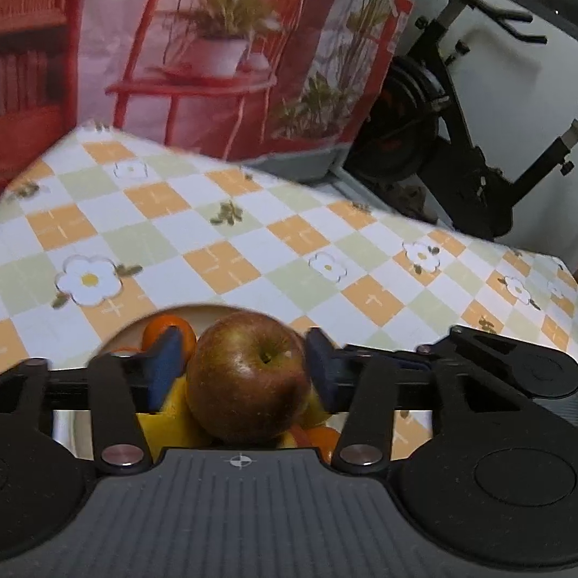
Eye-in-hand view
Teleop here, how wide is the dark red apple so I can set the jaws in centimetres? Measured across, the dark red apple comes to 4.7cm.
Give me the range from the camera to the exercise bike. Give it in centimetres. From the viewpoint of this photo, the exercise bike is 138.2cm away.
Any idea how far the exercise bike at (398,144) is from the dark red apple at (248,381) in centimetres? The dark red apple at (248,381) lies at a distance from the exercise bike at (398,144) of about 142.5cm.
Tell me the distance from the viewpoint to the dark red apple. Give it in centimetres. Along the camera's viewing axis, the dark red apple is 14.2cm out.
